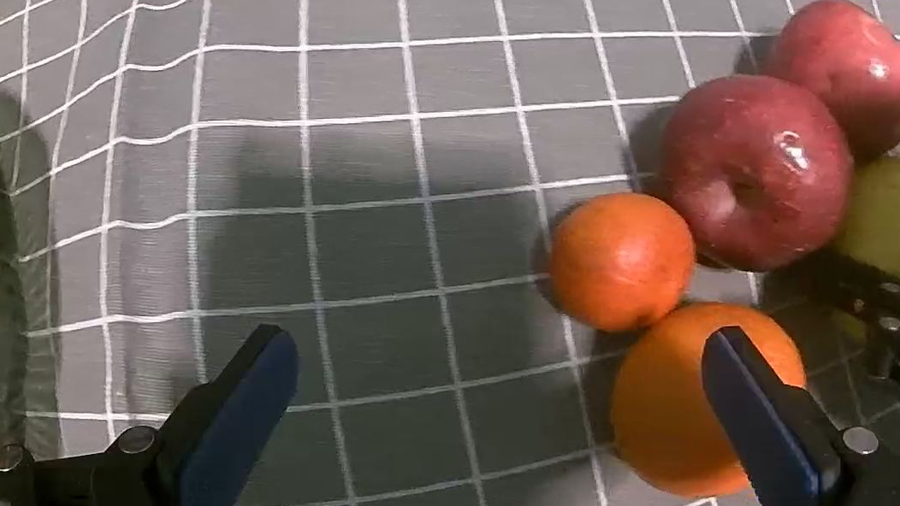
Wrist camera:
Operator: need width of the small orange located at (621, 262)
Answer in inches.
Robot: 1.8 in
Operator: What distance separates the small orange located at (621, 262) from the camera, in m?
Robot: 0.145 m
